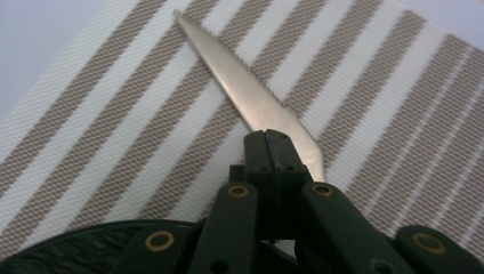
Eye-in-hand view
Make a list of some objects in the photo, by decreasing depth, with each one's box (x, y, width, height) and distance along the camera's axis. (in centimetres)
striped woven placemat: [0, 0, 484, 259], 11.8 cm
silver serrated knife: [174, 10, 152, 172], 11.6 cm

